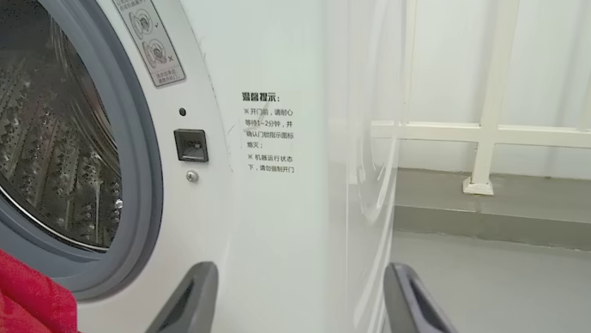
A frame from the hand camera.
| lens-to-spot at pixel (x=291, y=92) distance | 24.2 centimeters |
| range to the spot at pixel (x=335, y=30) | 24.1 centimeters |
| distance from camera to the spot at pixel (x=557, y=5) | 108.8 centimeters |
| camera-to-spot at pixel (x=395, y=233) distance | 114.7 centimeters |
| farther item, the spot at pixel (x=419, y=124) vs the spot at pixel (x=290, y=284) | the spot at pixel (x=419, y=124) |
| the spot at pixel (x=201, y=10) distance from lens | 24.3 centimeters |
| 3D distance between the spot at pixel (x=201, y=10) and the spot at pixel (x=291, y=92) | 6.5 centimeters |
